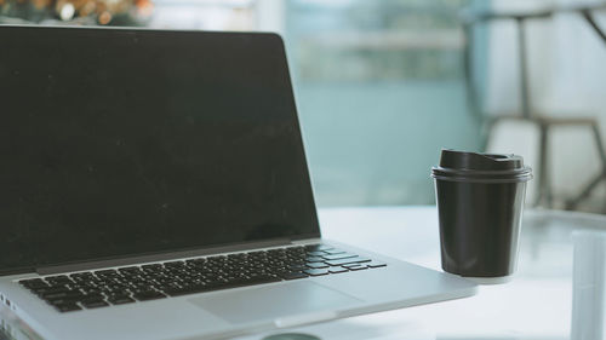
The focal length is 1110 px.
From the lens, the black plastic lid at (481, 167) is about 0.865 m away.
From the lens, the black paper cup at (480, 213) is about 0.868 m away.
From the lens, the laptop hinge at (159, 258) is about 0.927 m away.
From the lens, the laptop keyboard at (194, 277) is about 0.851 m away.
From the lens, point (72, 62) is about 0.945 m away.
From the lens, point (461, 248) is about 0.874 m away.
